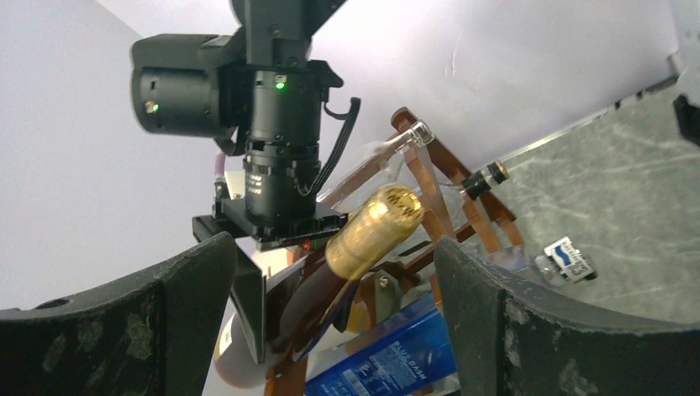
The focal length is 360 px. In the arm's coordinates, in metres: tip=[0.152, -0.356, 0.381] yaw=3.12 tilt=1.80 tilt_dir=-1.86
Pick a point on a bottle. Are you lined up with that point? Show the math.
Bottle: at (307, 297)
Where the gripper would land, going straight down: below the image
Error right in the image ≈ -0.080 m
Error up in the image ≈ 0.054 m
Image right, in the arm's axes = (cos(yaw), sin(yaw)) = (cos(3.12), sin(3.12)) = (-1.000, 0.022)
Image up, in the arm's axes = (-sin(yaw), cos(yaw)) = (-0.022, -1.000)
Move = error right × image right + error up × image up = -0.080 × (-1.000, 0.022) + 0.054 × (-0.022, -1.000) = (0.079, -0.056) m
Goal = tip + move = (0.152, -0.356) + (0.079, -0.056) = (0.231, -0.412) m
Length of the move = √(0.079² + (-0.056)²) = 0.097 m
Lined up (within 0.02 m)? 0.097 ≥ 0.02, so no
